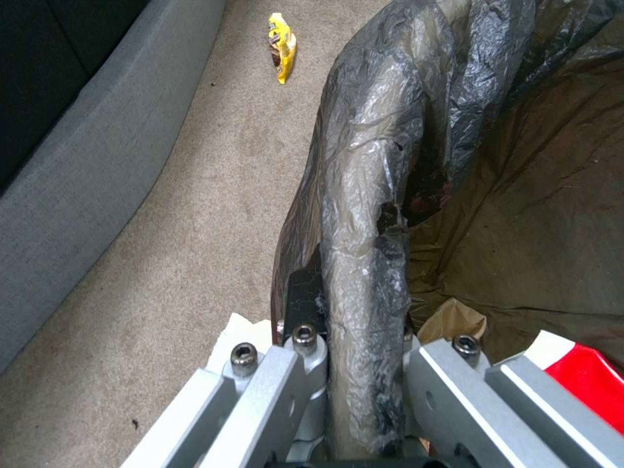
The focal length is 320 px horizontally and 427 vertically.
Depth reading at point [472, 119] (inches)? 5.2
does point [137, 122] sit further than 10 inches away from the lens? yes
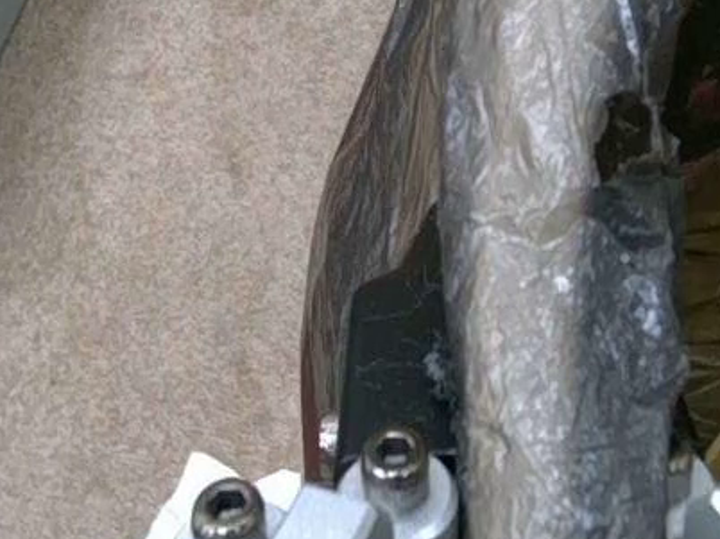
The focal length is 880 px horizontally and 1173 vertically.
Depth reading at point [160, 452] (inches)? 21.3
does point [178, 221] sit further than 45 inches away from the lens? no
